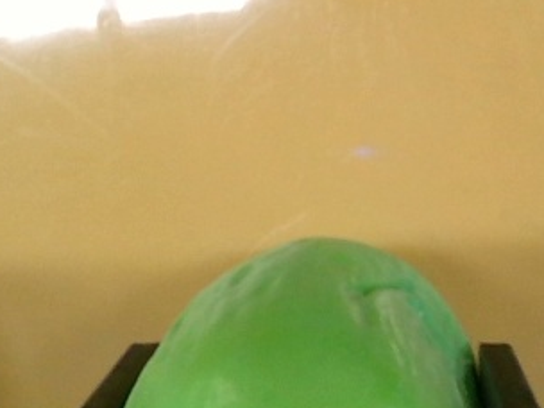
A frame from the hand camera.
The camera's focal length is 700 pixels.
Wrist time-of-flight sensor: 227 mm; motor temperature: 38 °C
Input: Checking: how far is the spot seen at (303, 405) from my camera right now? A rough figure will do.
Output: Its depth is about 11cm.
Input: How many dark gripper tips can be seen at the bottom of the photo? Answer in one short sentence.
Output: There are two dark gripper tips in view.
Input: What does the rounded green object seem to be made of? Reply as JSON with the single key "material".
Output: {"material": "possibly plastic or rubber"}
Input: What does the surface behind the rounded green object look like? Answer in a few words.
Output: Shiny, yellowish-tan surface
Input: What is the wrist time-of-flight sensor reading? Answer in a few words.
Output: 227 mm
